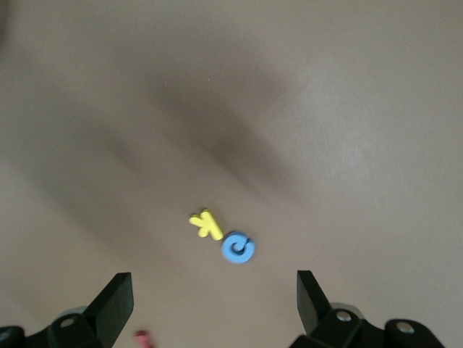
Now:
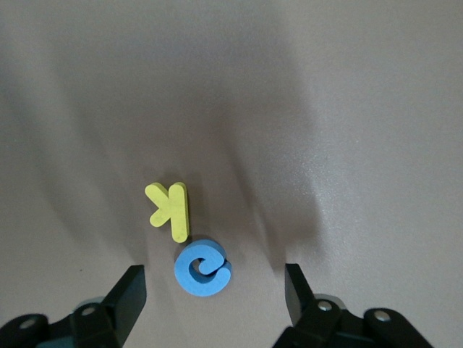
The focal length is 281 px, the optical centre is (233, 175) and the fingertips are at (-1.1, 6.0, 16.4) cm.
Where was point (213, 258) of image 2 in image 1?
[239, 240]
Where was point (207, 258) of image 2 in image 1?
[238, 241]
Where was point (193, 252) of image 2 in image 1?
[228, 241]
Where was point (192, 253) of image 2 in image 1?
[227, 242]
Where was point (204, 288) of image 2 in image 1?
[241, 258]
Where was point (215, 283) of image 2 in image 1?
[247, 254]
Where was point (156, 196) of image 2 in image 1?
[197, 221]
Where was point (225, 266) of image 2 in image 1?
[249, 243]
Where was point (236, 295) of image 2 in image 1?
[262, 255]
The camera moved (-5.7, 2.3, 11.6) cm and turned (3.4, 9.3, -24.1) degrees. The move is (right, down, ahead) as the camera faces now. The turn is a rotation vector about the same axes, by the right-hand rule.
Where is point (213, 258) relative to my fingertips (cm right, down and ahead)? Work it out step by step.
Same point in image 1: (239, 240)
Lens distortion: small
With the camera's turn undone = (239, 240) rotated by (-3.4, -9.3, 24.1) degrees = (162, 246)
Parallax in x = 162 − 213 = -51 px
Pixels from centre = 162 − 233 = -71 px
Depth = (focal length × move right − pixels from centre × move ahead) ÷ parallax = (281 × (-5.7) − (-71) × 11.6) ÷ (-51) = (-1601.7 − (-823.6)) ÷ (-51) = -778.1 ÷ (-51) = 15.3 cm
Right of the camera = (x − centre x) × depth ÷ focal length = (213 − 233) × 15.3 ÷ 281 = -1.1 cm
Down from the camera = (y − centre y) × depth ÷ focal length = (258 − 175) × 15.3 ÷ 281 = 4.5 cm
Offset = (right, down, depth) − fingertips = (-1.1, 4.5, 15.3) − (-1.1, 6.0, 16.4) = (0.0, -1.5, -1.1) cm
Is that point where the fingertips would close? maybe
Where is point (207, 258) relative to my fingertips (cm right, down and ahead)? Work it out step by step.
Same point in image 1: (238, 241)
Lens distortion: small
With the camera's turn undone = (238, 241) rotated by (-3.4, -9.3, 24.1) degrees = (161, 246)
Parallax in x = 161 − 207 = -46 px
Pixels from centre = 161 − 233 = -72 px
Depth = (focal length × move right − pixels from centre × move ahead) ÷ parallax = (281 × (-5.7) − (-72) × 11.6) ÷ (-46) = (-1601.7 − (-835.2)) ÷ (-46) = -766.5 ÷ (-46) = 16.7 cm
Right of the camera = (x − centre x) × depth ÷ focal length = (207 − 233) × 16.7 ÷ 281 = -1.5 cm
Down from the camera = (y − centre y) × depth ÷ focal length = (258 − 175) × 16.7 ÷ 281 = 4.9 cm
Offset = (right, down, depth) − fingertips = (-1.5, 4.9, 16.7) − (-1.1, 6.0, 16.4) = (-0.4, -1.1, 0.3) cm
Is that point where the fingertips would close? maybe
